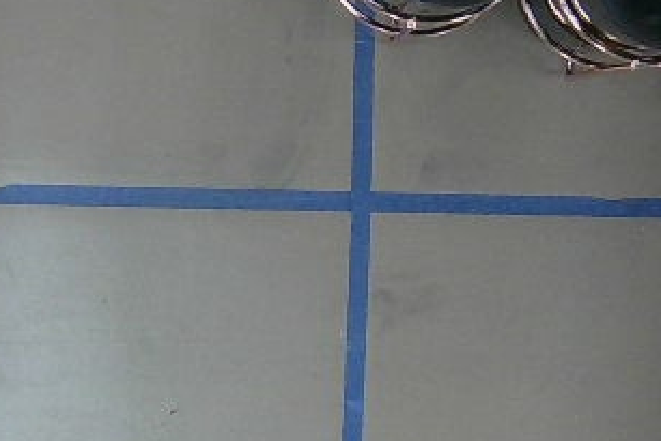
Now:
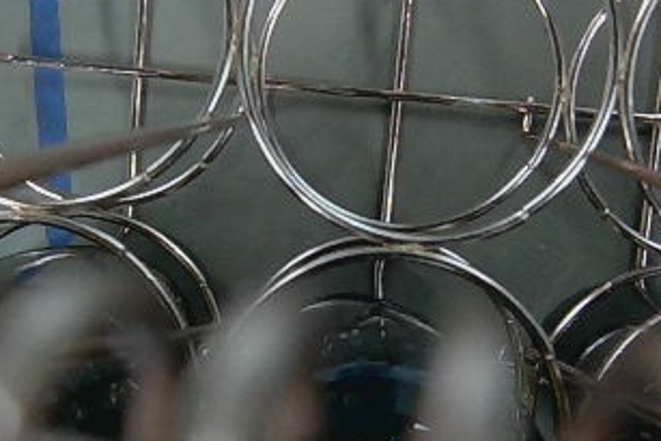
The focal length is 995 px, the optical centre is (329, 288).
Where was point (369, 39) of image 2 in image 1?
out of view
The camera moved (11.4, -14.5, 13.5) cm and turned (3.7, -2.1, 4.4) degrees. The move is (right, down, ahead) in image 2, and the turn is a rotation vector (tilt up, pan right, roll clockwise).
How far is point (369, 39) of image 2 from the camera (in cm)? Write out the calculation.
In image 1: out of view, so can't triangulate
Depth by eye ≈ 33.3 cm
